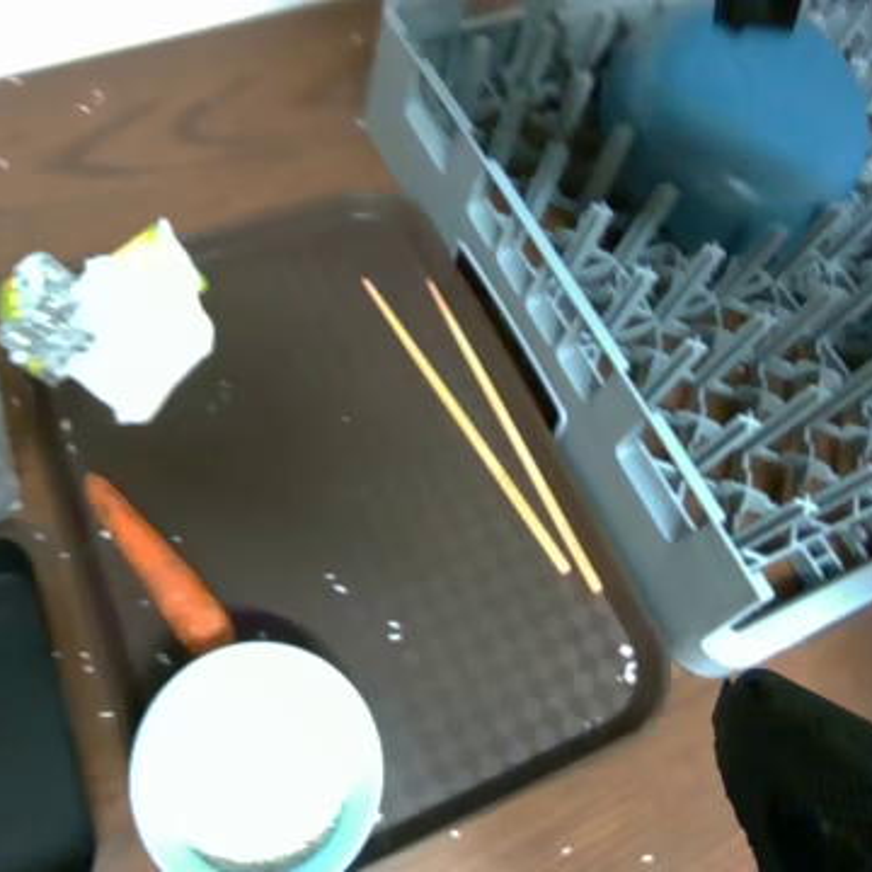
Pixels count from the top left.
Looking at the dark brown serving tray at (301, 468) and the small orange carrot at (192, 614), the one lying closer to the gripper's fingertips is the small orange carrot.
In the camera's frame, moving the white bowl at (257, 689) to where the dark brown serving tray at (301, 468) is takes 0.018 metres right, 0.110 metres up and 0.086 metres forward.
